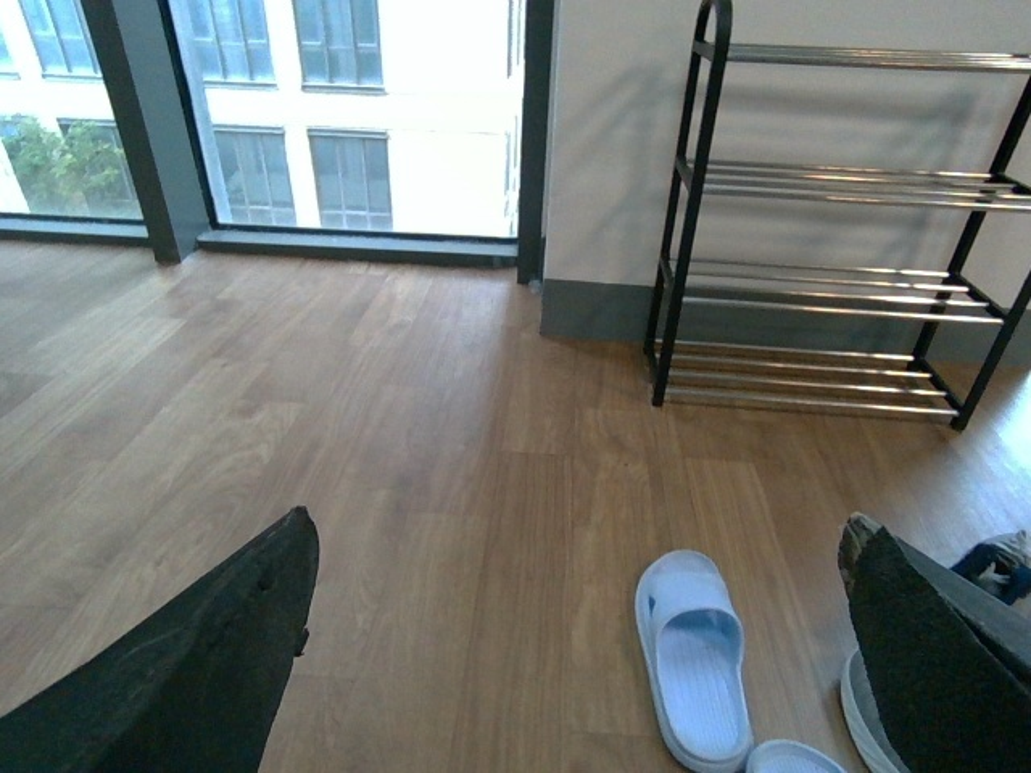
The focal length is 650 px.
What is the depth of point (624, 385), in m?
1.09
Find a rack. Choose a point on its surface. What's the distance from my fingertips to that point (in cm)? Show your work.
Where the fingertips would meet: pixel (571, 531), depth ≈ 10.2 cm
Rack: pixel (890, 379), depth ≈ 111.9 cm
Forward = object depth - fingertip depth = 111.9 - 10.2 = 101.7 cm
Right of the fingertips ≈ 64.8 cm
Down from the fingertips ≈ -5.0 cm
Total distance = sqrt(forward^2 + right^2 + down^2) = sqrt(101.7^2 + 64.8^2 + (-5.0)^2) = 120.7 cm
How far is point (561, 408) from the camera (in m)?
1.02
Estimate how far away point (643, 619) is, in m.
0.66
